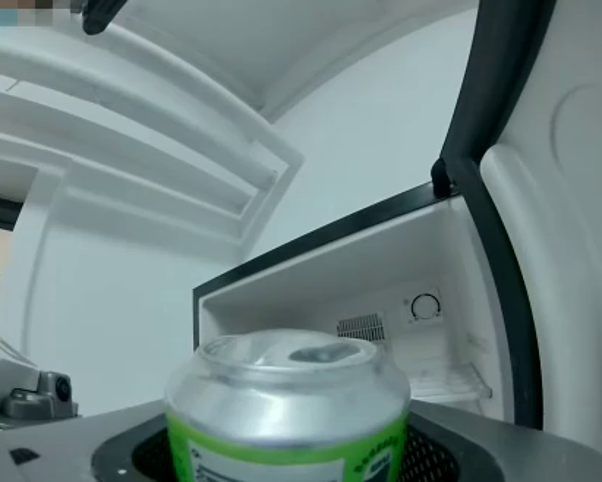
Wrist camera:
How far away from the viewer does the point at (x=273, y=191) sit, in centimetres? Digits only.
119.7
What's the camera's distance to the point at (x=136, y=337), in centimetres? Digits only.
64.9
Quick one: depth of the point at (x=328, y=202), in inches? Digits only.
35.7
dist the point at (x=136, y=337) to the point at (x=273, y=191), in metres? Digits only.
0.941
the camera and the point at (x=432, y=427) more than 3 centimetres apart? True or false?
true
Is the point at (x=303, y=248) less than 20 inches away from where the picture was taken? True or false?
true
